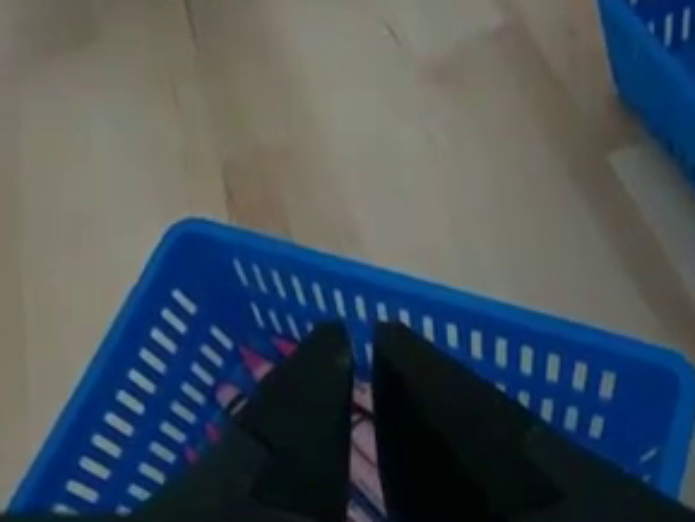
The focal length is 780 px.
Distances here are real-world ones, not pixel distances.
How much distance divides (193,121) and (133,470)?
0.528 ft

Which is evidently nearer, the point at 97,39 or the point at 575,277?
the point at 575,277

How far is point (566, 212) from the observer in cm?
28.0

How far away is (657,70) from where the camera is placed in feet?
0.796

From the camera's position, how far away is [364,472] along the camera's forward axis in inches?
9.40

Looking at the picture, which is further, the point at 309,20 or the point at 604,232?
the point at 309,20

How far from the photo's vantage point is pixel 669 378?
0.190m

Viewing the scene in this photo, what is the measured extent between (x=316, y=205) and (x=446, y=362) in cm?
21.6

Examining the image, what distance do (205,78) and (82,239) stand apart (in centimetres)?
9.3

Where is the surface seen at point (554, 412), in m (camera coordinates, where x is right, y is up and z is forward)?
(0.059, -0.043, 0.230)

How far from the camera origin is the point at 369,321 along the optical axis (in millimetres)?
233

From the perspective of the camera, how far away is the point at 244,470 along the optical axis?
0.212ft

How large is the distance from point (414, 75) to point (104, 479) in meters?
0.199

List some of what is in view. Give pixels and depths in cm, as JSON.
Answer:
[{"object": "tilted blue tray", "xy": [539, 359], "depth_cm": 21.1}]

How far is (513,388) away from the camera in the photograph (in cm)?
23.0

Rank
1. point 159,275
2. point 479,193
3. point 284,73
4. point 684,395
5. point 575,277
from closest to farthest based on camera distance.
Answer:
point 684,395 < point 159,275 < point 575,277 < point 479,193 < point 284,73

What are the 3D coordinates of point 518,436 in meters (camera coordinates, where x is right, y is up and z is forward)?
(0.015, -0.016, 0.073)

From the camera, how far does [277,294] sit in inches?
9.72
